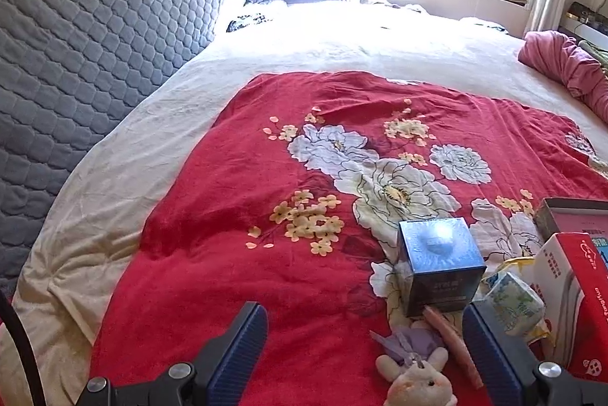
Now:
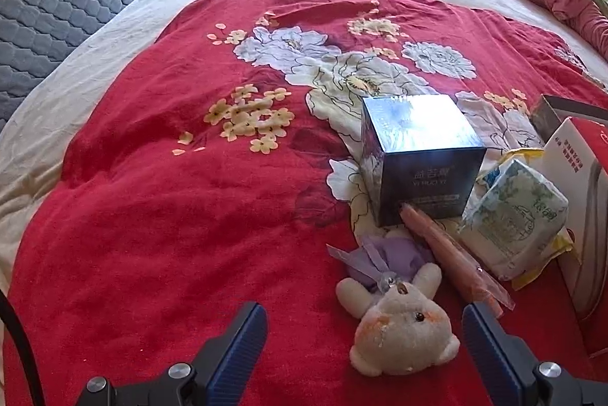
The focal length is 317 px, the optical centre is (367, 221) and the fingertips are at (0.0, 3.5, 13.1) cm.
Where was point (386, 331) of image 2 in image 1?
[409, 391]
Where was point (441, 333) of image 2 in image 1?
[445, 394]
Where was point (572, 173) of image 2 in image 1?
[553, 279]
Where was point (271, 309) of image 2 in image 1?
[329, 373]
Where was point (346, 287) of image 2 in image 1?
[382, 361]
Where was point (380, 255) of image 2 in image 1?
[407, 340]
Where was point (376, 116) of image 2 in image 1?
[408, 240]
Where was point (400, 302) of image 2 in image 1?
[419, 373]
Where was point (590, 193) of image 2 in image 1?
[564, 294]
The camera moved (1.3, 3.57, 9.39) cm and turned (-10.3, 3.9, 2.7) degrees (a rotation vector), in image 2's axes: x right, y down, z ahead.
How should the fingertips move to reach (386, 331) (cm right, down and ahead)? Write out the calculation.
In image 1: (409, 391)
Lens distortion: too large to triangulate
Depth ≈ 15.8 cm
Right of the camera ≈ 1.0 cm
Down from the camera ≈ 5.7 cm
Offset = (right, down, depth) - fingertips = (1.0, 5.7, 15.8) - (0.0, 3.5, 13.1) = (1.0, 2.2, 2.7) cm
Between the fingers? no
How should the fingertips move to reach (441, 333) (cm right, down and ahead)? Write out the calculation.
In image 1: (445, 394)
Lens distortion: too large to triangulate
Depth ≈ 16.5 cm
Right of the camera ≈ 4.1 cm
Down from the camera ≈ 6.2 cm
Offset = (right, down, depth) - fingertips = (4.1, 6.2, 16.5) - (0.0, 3.5, 13.1) = (4.1, 2.7, 3.4) cm
Between the fingers? no
